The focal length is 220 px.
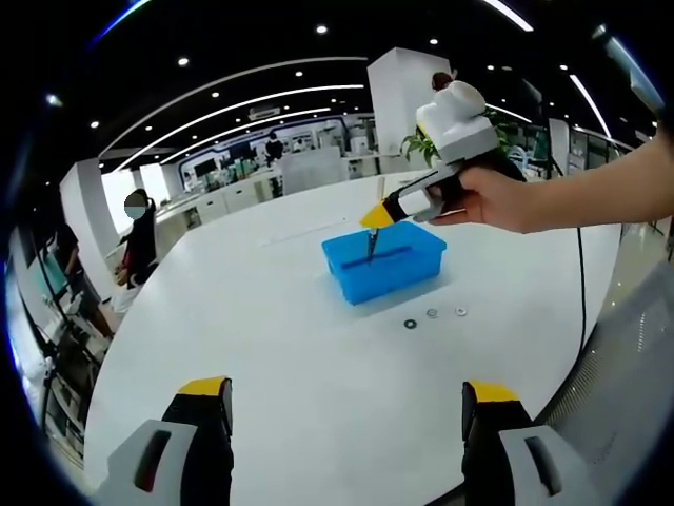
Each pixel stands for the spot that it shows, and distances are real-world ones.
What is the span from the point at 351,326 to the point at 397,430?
0.478ft

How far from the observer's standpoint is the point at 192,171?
4.233 metres

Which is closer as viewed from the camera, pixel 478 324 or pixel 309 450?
pixel 309 450

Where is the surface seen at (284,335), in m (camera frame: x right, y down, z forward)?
(-0.084, 0.083, 0.280)

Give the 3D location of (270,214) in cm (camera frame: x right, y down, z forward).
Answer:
(-29.3, -22.0, 78.3)

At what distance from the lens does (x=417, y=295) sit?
308mm

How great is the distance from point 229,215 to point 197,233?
18.8cm

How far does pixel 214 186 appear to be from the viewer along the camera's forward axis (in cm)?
418.1

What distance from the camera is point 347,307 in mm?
310

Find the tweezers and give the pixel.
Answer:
[371,242]

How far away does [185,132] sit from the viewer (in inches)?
136.40

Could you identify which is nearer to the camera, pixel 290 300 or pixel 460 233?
pixel 290 300

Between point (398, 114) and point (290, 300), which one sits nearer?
point (290, 300)

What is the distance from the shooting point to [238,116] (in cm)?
395.5

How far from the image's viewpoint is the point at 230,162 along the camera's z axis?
436.5 cm

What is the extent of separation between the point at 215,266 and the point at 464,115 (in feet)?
1.907

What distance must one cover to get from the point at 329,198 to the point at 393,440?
799mm

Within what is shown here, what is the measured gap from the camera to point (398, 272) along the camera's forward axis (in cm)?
30.4
